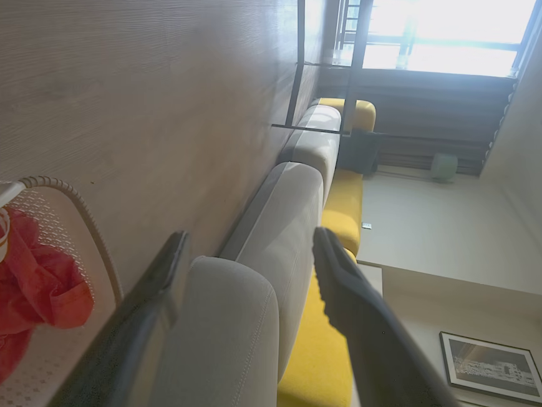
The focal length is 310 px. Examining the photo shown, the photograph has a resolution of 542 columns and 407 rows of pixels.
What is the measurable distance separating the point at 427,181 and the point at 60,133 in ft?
12.360

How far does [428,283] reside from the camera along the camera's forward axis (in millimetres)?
2459

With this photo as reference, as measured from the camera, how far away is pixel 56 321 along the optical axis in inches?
15.43

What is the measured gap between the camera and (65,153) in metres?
0.491

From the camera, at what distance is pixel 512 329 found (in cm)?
240.5

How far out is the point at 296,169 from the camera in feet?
5.666

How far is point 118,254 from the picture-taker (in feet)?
2.141

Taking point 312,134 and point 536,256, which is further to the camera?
point 536,256

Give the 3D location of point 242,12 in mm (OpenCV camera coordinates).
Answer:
(-104, -702, 1094)

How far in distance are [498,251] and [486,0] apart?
2368 millimetres

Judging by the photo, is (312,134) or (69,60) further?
(312,134)

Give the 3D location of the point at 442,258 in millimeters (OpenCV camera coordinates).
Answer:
(1405, 447, 2550)

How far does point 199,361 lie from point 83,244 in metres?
0.315

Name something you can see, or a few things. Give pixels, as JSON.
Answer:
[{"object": "bright window", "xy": [448, 28]}]

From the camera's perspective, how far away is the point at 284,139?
6.748 ft

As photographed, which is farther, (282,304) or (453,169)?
(453,169)

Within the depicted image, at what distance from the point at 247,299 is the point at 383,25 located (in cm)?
341.3

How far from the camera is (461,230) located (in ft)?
9.411
